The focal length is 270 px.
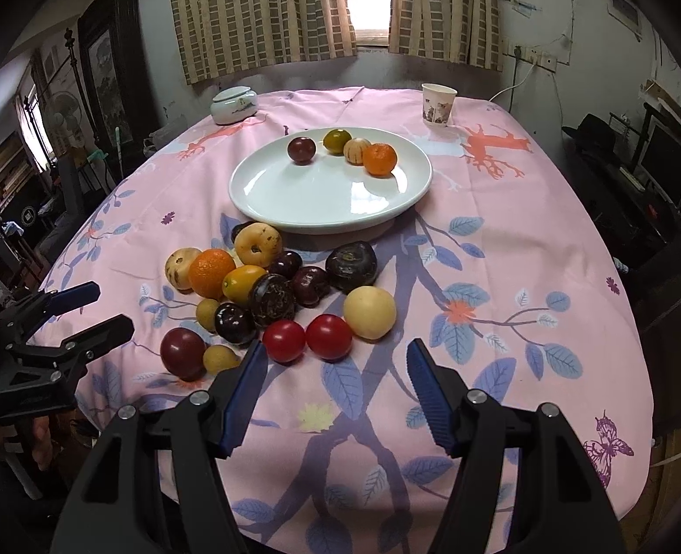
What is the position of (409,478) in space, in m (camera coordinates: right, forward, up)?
(0.039, 0.116, -0.113)

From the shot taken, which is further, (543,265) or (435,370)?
(543,265)

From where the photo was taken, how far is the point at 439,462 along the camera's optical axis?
0.401 feet

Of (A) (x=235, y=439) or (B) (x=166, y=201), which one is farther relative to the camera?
(B) (x=166, y=201)

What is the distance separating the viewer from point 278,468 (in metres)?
0.121

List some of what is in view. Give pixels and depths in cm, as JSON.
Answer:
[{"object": "white plate", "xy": [299, 201], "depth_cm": 31.1}]

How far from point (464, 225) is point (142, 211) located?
489 millimetres

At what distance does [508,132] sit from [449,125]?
0.436 ft

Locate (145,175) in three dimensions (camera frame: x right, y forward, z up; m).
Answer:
(-0.429, 0.445, 0.224)

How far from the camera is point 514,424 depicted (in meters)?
0.063

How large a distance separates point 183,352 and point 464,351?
212 mm

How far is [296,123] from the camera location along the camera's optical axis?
0.506 metres

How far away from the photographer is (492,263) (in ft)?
0.767

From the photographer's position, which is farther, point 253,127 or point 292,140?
point 253,127

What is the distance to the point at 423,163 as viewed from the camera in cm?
30.9

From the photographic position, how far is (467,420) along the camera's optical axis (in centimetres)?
6.7

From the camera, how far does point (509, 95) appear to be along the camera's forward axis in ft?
2.641

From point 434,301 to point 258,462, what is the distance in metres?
0.179
